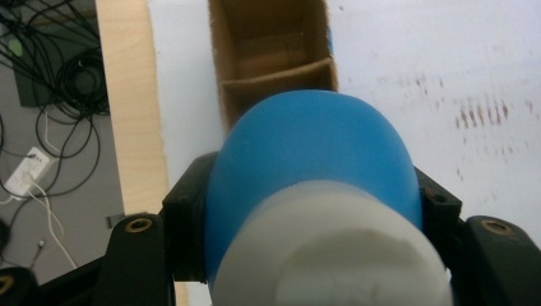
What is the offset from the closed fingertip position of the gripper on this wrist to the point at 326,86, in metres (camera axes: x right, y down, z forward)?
(0.040, -0.068, 0.134)

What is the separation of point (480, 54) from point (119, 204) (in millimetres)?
1199

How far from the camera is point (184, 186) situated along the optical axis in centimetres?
8.3

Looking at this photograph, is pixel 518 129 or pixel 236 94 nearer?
pixel 236 94

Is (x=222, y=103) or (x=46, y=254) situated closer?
(x=222, y=103)

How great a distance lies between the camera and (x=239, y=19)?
334 mm

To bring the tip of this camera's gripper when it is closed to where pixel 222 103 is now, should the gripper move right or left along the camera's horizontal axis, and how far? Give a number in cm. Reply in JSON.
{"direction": "left", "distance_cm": 5.0}

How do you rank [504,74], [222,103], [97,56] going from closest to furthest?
[222,103] → [504,74] → [97,56]

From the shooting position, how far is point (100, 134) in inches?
43.19

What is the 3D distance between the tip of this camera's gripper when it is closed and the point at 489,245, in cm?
6.6

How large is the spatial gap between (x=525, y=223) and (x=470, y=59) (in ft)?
0.791

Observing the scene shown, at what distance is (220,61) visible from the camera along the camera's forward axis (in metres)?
0.245

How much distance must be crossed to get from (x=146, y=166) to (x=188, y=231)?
1.282 ft

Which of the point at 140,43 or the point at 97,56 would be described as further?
the point at 97,56

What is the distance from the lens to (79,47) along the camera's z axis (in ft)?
3.503

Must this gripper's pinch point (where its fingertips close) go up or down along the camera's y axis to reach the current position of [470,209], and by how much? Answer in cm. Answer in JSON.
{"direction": "down", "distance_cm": 7.2}

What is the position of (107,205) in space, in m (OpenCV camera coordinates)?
(-0.654, 0.211, 1.105)

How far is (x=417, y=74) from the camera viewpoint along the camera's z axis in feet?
1.262

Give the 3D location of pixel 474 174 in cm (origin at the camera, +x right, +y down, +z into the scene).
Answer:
(28.4, 2.9, 38.4)

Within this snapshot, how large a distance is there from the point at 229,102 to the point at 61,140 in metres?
1.173

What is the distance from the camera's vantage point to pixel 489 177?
38.3cm

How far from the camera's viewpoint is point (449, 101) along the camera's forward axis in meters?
0.383

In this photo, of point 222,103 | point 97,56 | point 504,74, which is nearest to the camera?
point 222,103

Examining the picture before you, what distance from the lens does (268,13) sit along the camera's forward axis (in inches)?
13.15

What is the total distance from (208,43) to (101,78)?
88.2cm

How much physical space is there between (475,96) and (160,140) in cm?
46.0

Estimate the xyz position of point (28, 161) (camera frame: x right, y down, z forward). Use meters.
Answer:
(-0.982, 0.032, 1.114)
